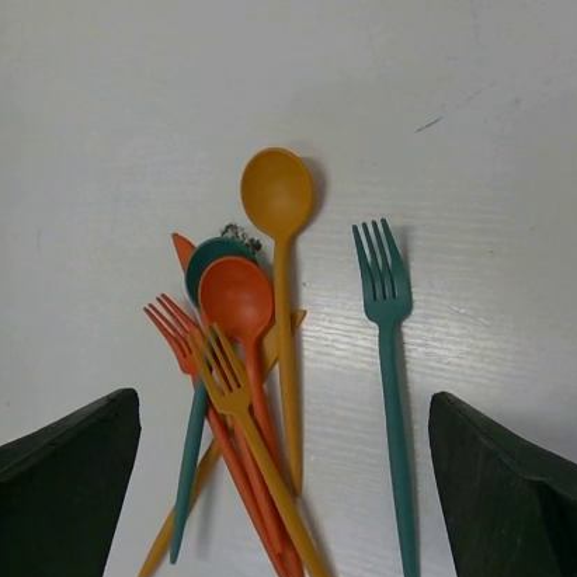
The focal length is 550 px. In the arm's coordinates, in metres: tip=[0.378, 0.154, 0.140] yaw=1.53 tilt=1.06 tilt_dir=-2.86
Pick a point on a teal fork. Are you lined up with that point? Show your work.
Teal fork: at (382, 267)
Spot straight below the gripper: (420, 398)
Error right in the picture ≈ -0.016 m
Error up in the picture ≈ 0.061 m
Picture right, in the arm's axes = (cos(yaw), sin(yaw)) = (cos(1.53), sin(1.53)) = (0.041, 0.999)
Picture up, in the arm's axes = (-sin(yaw), cos(yaw)) = (-0.999, 0.041)
Move = error right × picture right + error up × picture up = -0.016 × (0.041, 0.999) + 0.061 × (-0.999, 0.041) = (-0.062, -0.013) m
New position = tip + move = (0.378, 0.154) + (-0.062, -0.013) = (0.316, 0.141) m
Length of the move = √((-0.062)² + (-0.013)²) = 0.063 m
Lined up (within 0.02 m)? 0.063 ≥ 0.02, so no
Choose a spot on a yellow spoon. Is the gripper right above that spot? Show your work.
Yellow spoon: at (277, 183)
Spot straight below the gripper: (420, 398)
Error right in the picture ≈ -0.069 m
Error up in the picture ≈ 0.109 m
Picture right, in the arm's axes = (cos(yaw), sin(yaw)) = (cos(1.53), sin(1.53)) = (0.041, 0.999)
Picture up, in the arm's axes = (-sin(yaw), cos(yaw)) = (-0.999, 0.041)
Move = error right × picture right + error up × picture up = -0.069 × (0.041, 0.999) + 0.109 × (-0.999, 0.041) = (-0.112, -0.064) m
New position = tip + move = (0.378, 0.154) + (-0.112, -0.064) = (0.266, 0.090) m
Length of the move = √((-0.112)² + (-0.064)²) = 0.129 m
Lined up (within 0.02 m)? 0.129 ≥ 0.02, so no
